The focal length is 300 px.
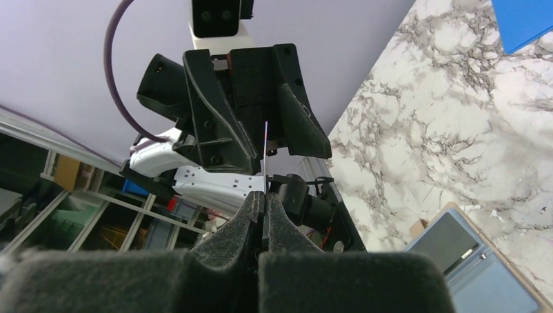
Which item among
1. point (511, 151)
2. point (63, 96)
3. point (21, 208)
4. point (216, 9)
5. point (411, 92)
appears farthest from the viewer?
point (21, 208)

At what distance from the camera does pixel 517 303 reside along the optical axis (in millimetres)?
267

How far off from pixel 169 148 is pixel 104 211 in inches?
92.89

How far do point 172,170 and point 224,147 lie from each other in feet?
1.26

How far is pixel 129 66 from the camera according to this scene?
0.72 m

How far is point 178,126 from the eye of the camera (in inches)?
14.38

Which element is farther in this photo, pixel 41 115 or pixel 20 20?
pixel 41 115

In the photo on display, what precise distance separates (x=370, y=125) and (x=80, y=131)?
0.72 m

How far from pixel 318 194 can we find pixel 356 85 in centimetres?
31.4

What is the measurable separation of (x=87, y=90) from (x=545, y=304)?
0.89 metres

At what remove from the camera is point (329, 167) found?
2.368 feet

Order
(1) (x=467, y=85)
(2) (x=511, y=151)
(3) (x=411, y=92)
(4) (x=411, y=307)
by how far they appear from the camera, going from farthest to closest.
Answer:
1. (3) (x=411, y=92)
2. (1) (x=467, y=85)
3. (2) (x=511, y=151)
4. (4) (x=411, y=307)

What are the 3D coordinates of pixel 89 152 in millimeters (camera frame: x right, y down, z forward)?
(-494, -10, 787)

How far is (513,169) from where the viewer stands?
1.063ft

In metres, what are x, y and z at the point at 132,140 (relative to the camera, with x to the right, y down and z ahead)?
(-0.385, -0.043, 0.794)

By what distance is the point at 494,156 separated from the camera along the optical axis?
351 millimetres

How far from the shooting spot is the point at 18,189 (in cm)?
256.4

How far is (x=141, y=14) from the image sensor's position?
26.38 inches

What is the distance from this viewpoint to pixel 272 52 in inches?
10.70

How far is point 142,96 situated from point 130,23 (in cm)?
47.2

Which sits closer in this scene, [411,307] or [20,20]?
[411,307]

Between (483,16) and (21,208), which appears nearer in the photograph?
(483,16)

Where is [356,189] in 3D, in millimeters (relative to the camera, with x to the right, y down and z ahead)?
(155, 65, 582)
